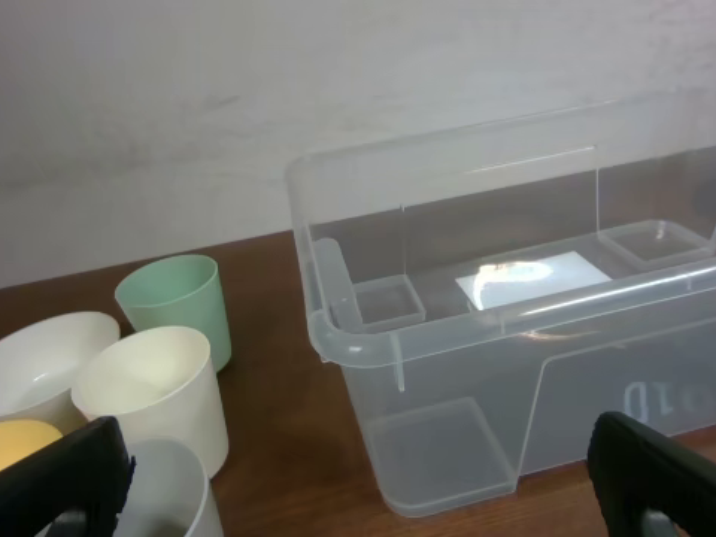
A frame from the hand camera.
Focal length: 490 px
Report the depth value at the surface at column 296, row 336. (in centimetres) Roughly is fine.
43cm
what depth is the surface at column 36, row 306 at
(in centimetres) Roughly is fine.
56cm
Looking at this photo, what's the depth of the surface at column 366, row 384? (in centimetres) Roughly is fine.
20cm
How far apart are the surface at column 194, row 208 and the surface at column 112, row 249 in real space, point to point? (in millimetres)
120mm
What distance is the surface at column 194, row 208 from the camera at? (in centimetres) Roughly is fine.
61cm
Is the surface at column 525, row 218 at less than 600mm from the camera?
Yep
